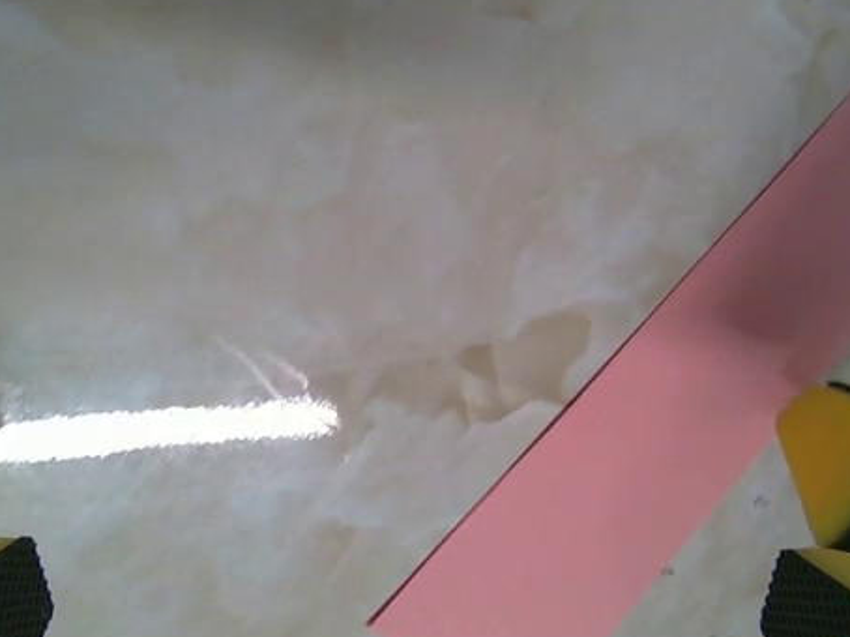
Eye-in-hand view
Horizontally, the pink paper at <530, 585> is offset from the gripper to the right.
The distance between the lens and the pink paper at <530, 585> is 20.6 cm.
